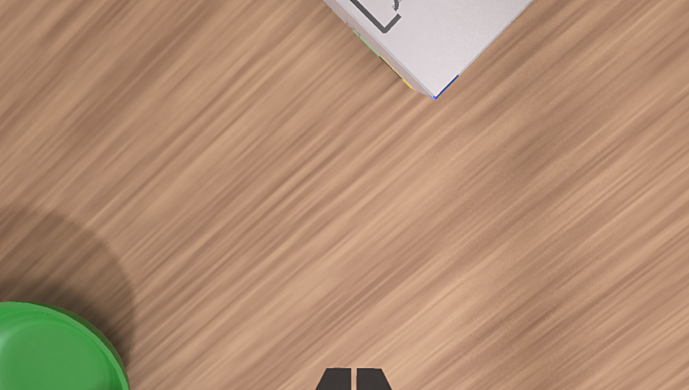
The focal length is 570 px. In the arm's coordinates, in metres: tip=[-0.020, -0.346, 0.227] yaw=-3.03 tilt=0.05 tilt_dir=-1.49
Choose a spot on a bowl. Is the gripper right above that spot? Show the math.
Bowl: at (54, 351)
Going straight down, the gripper lands at: (354, 180)
Gap right in the image ≈ -0.170 m
Gap up in the image ≈ -0.101 m
Image right, in the arm's axes = (cos(yaw), sin(yaw)) = (cos(-3.03), sin(-3.03)) = (-0.994, -0.111)
Image up, in the arm's axes = (-sin(yaw), cos(yaw)) = (0.111, -0.994)
Move = gap right · image right + gap up · image up = -0.170 · (-0.994, -0.111) + (-0.101) · (0.111, -0.994) = (0.158, 0.119) m
Target = tip + move = (-0.020, -0.346) + (0.158, 0.119) = (0.138, -0.227) m
Distance to move = √(0.158² + 0.119²) = 0.198 m
Lined up (within 0.02 m)? 0.198 ≥ 0.02, so no
